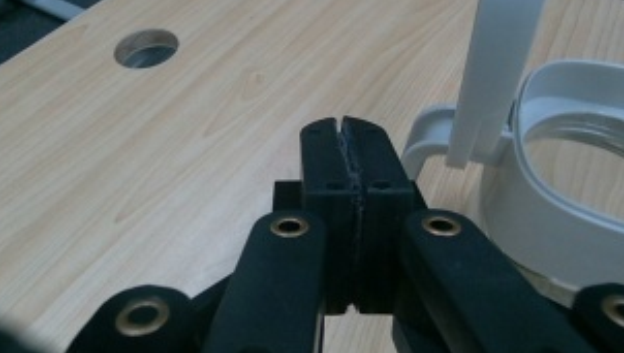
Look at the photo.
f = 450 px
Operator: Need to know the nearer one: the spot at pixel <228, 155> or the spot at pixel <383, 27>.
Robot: The spot at pixel <228, 155>
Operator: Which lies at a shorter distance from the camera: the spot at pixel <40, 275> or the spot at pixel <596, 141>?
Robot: The spot at pixel <596, 141>
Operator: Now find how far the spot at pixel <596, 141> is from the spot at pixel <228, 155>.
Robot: ~0.193 m
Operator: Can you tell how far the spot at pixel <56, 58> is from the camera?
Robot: ~0.342 m
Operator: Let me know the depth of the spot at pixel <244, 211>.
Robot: ~0.253 m
